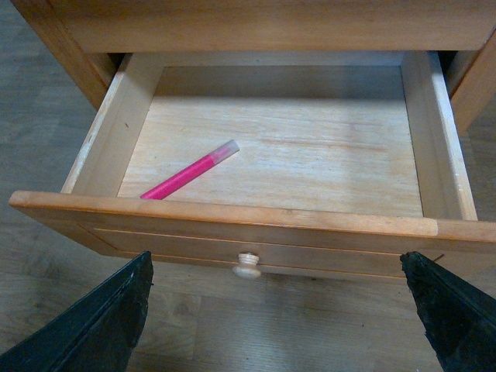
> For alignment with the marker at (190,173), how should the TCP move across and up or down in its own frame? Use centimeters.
7.3 centimeters to the left, 8.6 centimeters down.
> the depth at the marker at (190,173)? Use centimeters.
~34.3 centimeters.
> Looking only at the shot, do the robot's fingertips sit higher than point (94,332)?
Yes.
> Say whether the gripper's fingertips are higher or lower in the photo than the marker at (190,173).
Lower.
